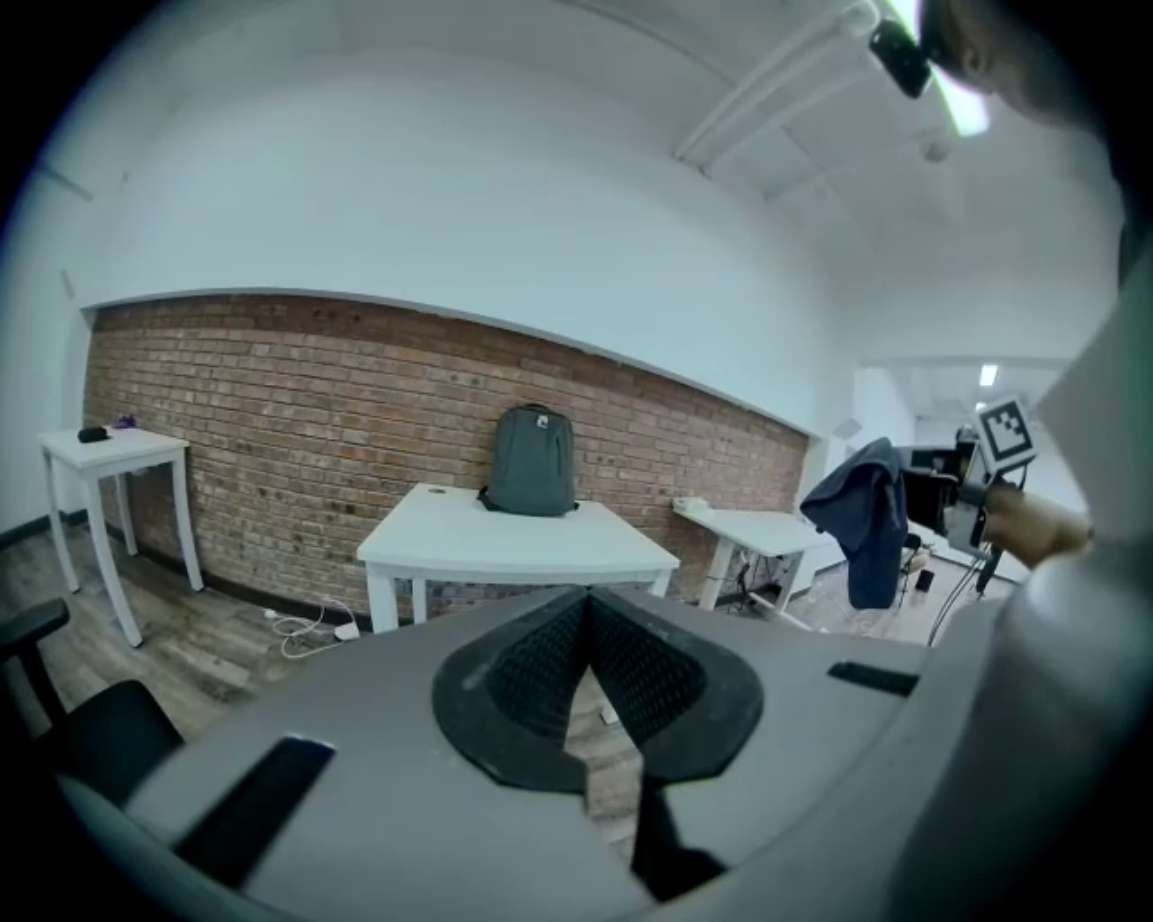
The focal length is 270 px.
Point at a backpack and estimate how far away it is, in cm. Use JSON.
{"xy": [530, 481], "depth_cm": 86.2}
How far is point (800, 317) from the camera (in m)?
1.442
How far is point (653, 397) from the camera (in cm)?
129.8
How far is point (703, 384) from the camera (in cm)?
123.6
